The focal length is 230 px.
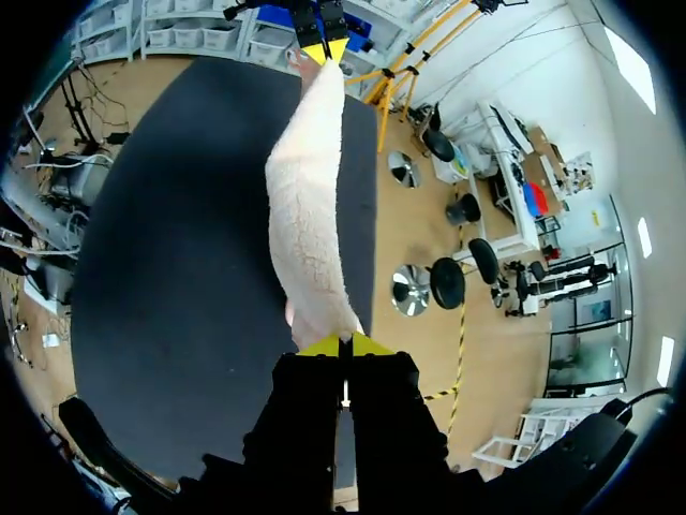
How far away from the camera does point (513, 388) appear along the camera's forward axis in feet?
6.19

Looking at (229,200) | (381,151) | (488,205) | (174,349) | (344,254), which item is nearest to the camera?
(174,349)

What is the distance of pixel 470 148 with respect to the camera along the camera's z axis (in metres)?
2.07

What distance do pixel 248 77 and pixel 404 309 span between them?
4.813 feet

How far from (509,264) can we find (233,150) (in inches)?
113.20

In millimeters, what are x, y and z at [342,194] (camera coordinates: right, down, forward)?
(-14, -143, 527)

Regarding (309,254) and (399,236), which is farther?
(399,236)

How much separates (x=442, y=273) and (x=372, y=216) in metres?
0.81

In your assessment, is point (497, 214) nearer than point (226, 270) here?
No

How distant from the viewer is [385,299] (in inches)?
54.68

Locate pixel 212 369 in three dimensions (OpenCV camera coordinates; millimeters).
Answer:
(-247, 210, 319)

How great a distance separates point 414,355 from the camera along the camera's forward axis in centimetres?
138.1

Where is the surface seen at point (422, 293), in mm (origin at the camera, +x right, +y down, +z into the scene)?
(518, 269, 1495)

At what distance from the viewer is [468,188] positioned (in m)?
2.23

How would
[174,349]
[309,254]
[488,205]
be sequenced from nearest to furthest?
[309,254] → [174,349] → [488,205]

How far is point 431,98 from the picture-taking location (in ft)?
5.92

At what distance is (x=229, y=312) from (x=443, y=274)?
111.8cm

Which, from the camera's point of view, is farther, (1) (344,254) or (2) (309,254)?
(1) (344,254)

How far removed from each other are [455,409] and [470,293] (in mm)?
1044

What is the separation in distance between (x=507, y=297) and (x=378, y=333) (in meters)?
1.85

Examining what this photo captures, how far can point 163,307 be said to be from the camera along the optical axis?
304mm

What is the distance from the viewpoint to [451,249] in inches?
70.48

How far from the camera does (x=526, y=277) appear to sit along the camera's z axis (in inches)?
79.76
